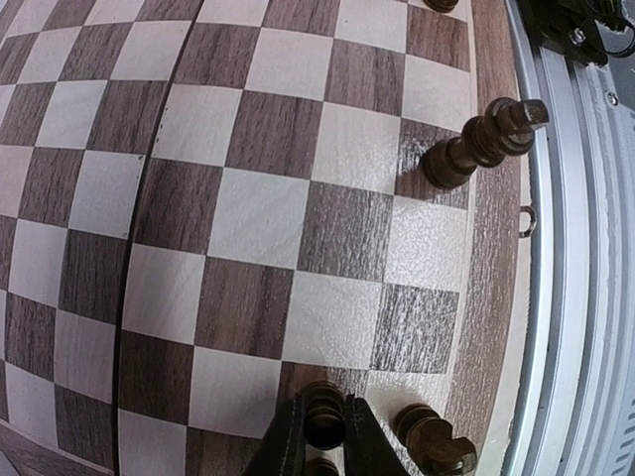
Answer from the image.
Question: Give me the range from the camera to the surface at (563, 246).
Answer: 152 millimeters

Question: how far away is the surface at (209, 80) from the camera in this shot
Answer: 118 millimeters

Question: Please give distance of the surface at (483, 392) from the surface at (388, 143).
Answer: 102 millimeters

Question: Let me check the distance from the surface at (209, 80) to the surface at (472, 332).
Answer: 136 millimeters

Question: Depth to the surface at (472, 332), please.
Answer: 119 millimeters

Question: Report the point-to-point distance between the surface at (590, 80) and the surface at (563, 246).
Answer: 119 millimeters

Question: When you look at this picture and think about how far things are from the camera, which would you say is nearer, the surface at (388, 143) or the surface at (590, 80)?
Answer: the surface at (388, 143)

